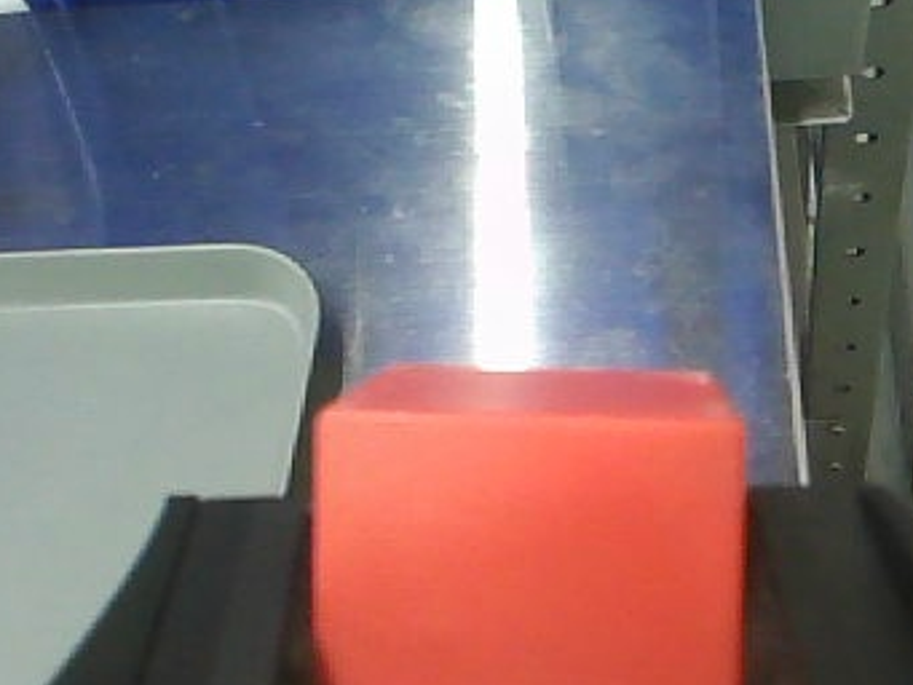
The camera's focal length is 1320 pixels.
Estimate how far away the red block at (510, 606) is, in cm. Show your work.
Actual span ≈ 3.3 cm
Edge pixels: (313, 604), (741, 609)
Span in the image = √((741 − 313)² + (609 − 604)²) = 428 px
Depth = focal length × actual span / span in the image = 1320 × 3.3 / 428 = 10.2 cm
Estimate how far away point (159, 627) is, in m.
0.096
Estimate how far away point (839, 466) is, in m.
1.016
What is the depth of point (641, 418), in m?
0.102
